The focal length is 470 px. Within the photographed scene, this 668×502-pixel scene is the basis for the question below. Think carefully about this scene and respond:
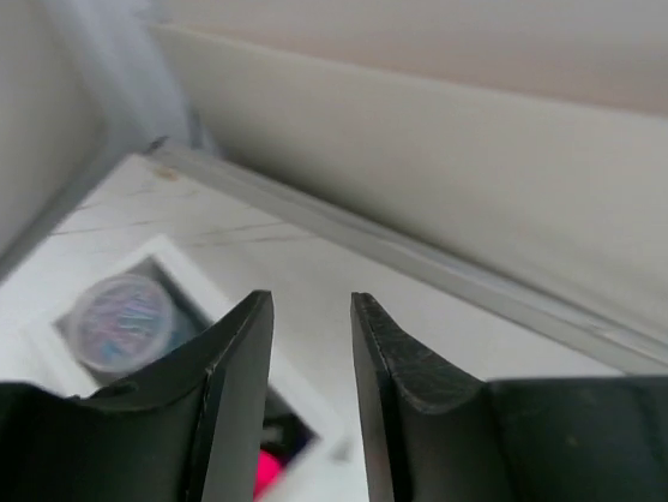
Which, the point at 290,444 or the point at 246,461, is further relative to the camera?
the point at 290,444

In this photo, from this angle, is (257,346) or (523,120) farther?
(523,120)

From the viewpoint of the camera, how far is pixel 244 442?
4.12 inches

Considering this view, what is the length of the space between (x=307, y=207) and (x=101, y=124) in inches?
12.03

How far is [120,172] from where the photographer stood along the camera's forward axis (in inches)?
20.72

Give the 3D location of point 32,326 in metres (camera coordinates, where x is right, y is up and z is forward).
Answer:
(-0.193, -0.048, 0.295)

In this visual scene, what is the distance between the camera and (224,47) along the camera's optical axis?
1.435ft

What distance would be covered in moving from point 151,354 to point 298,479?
0.11 meters

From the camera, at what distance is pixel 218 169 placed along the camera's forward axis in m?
0.55

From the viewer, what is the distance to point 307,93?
42.2cm

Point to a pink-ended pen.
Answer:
(264, 470)

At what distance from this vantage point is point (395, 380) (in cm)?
7.8

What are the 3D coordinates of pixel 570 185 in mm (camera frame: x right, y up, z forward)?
(172, 48, 341)

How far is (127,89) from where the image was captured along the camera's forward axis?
60.0cm

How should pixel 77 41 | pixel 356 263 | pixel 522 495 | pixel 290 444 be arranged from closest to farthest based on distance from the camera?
1. pixel 522 495
2. pixel 290 444
3. pixel 356 263
4. pixel 77 41

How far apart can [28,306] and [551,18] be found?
49.0 centimetres

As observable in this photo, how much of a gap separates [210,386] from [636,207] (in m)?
0.34

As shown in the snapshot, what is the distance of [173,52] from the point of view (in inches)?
19.57
